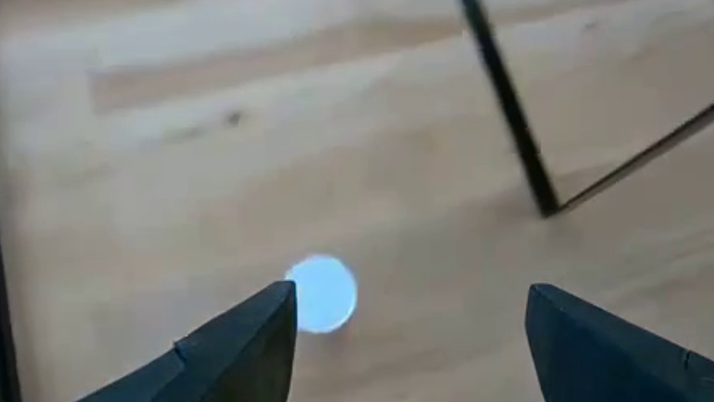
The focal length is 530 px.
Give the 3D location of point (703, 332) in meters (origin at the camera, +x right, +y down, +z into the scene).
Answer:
(0.165, 0.063, 0.243)

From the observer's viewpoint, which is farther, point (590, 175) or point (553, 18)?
point (553, 18)

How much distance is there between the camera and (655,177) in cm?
26.4

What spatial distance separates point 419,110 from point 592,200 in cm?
9.8

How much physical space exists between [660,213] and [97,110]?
0.936ft

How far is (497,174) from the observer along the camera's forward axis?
0.263m

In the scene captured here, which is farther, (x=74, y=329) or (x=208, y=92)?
(x=208, y=92)

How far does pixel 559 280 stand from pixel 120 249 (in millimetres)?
207

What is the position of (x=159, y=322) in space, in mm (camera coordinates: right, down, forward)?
(-89, 55, 239)

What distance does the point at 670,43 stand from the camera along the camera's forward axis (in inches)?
11.28

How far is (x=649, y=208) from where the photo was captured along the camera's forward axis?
260 millimetres

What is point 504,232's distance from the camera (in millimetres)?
254

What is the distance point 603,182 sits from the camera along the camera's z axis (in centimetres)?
26.2

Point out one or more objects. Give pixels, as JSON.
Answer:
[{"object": "white-capped bottle", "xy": [322, 293]}]

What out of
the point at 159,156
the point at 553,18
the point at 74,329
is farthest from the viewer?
the point at 553,18

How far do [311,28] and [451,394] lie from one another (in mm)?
196

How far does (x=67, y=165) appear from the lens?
25.7 cm

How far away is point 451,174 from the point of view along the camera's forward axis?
262 millimetres
